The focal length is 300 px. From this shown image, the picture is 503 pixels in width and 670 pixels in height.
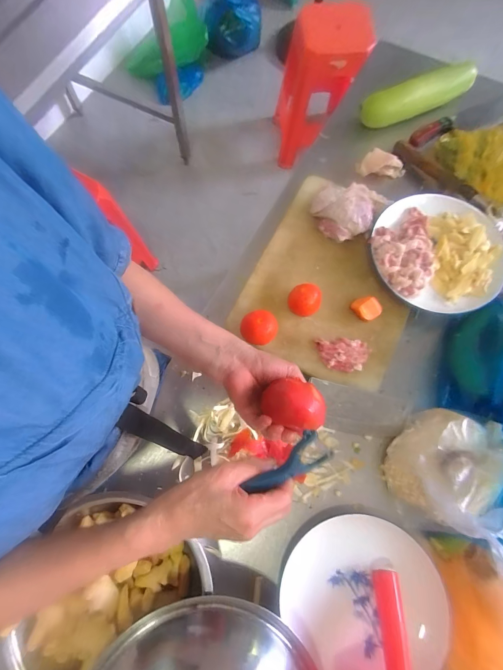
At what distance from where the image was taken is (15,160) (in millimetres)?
197

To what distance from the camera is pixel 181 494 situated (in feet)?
0.851

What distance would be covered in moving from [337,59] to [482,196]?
108.8 centimetres

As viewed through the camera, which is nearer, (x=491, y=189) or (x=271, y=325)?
(x=271, y=325)

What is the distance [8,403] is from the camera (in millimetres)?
166

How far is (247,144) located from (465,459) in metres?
1.631

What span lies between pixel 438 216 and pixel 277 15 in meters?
2.330

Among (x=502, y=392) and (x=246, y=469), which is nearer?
(x=246, y=469)

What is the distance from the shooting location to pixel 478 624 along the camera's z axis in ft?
1.325

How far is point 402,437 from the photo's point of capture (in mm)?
491

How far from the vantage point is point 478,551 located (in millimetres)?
424

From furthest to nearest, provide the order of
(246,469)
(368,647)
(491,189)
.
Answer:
(491,189)
(368,647)
(246,469)

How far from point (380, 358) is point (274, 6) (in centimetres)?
263.1

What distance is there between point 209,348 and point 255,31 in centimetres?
225.8

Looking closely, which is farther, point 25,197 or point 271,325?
point 271,325

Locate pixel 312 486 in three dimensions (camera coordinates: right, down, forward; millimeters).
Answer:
(104, 268, 497)

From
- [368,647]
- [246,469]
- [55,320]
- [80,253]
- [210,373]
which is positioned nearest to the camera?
[55,320]

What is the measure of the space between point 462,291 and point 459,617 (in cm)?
52.2

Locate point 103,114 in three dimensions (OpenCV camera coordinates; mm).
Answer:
(-777, -1120, 1634)

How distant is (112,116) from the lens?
163.1cm

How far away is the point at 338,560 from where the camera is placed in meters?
0.449

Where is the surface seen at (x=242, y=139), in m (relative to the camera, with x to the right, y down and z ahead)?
(-0.055, -0.940, 1.585)

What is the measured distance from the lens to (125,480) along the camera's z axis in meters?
0.483
